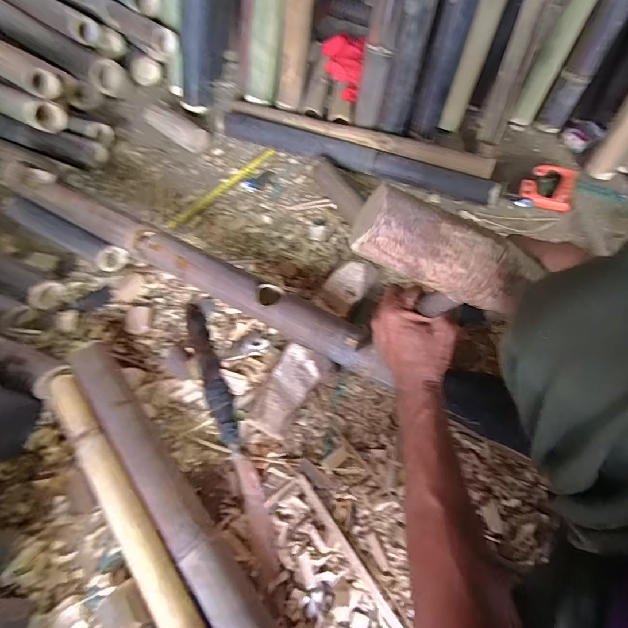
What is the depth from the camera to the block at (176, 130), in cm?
89.2
